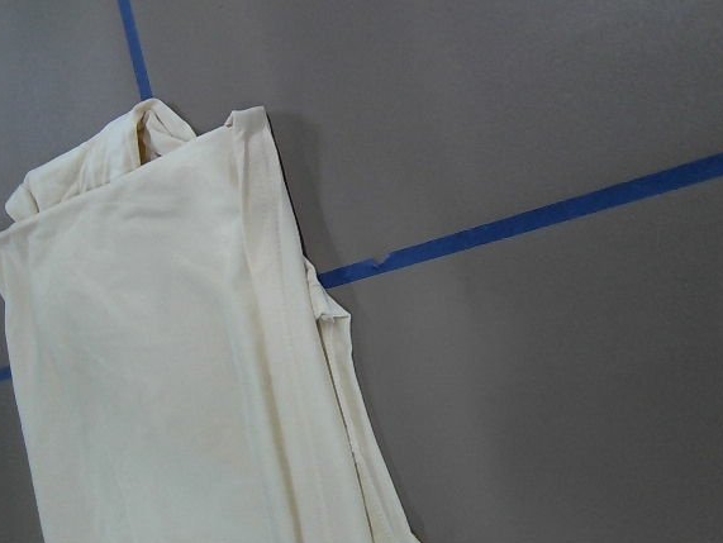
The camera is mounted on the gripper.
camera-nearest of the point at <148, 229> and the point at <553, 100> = the point at <553, 100>
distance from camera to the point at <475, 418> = 31.0 cm
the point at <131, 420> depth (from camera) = 39.8 cm
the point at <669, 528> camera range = 27.7 cm
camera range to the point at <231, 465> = 36.8 cm
